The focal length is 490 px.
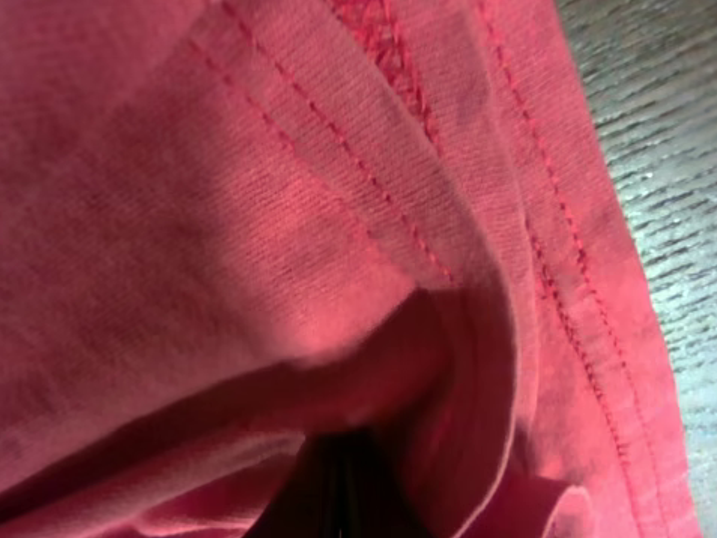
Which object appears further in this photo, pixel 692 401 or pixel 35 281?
pixel 692 401

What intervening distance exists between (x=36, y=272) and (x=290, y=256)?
37 mm

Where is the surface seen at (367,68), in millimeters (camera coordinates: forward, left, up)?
(65, -1, 27)

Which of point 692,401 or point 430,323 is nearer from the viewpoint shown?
point 430,323

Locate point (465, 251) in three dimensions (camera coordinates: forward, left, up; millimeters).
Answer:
(77, -17, 3)

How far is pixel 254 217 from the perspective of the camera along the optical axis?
0.230ft

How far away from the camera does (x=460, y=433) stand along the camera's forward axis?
0.09 m

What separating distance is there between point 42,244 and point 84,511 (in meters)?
0.05

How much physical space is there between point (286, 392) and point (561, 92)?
6.5 cm

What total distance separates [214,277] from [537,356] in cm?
5.8

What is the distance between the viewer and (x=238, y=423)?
0.284 feet

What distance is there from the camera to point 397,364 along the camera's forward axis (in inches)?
3.32

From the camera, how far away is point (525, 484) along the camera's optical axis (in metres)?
0.10

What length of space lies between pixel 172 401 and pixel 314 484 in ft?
0.10

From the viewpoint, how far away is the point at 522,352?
0.09 metres

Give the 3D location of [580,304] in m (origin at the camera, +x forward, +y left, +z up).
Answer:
(0.087, -0.039, -0.006)

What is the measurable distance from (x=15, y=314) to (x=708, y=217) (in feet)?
0.37

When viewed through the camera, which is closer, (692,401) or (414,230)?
(414,230)

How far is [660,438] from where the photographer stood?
107 mm

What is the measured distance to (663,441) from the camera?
0.353 feet

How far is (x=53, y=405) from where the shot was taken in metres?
0.08
